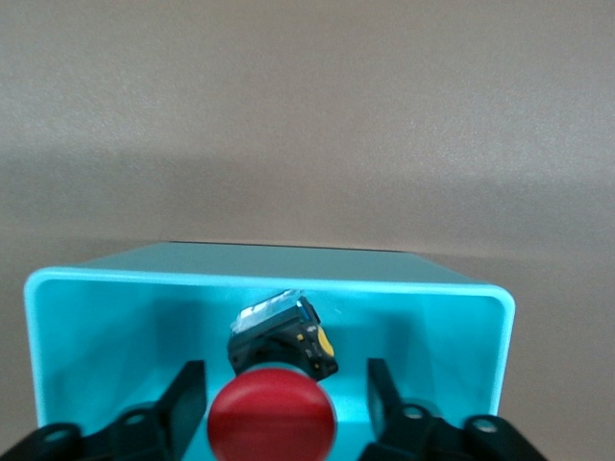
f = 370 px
> Give me the range from the camera to the spot at pixel <110, 302>. Report lengths in meters. No need to be exact.
0.14 m
> Point to a red button.
<273, 423>
> At which pixel can you see the cyan box, and how far away, in meters?
<268, 279>, 0.11 m
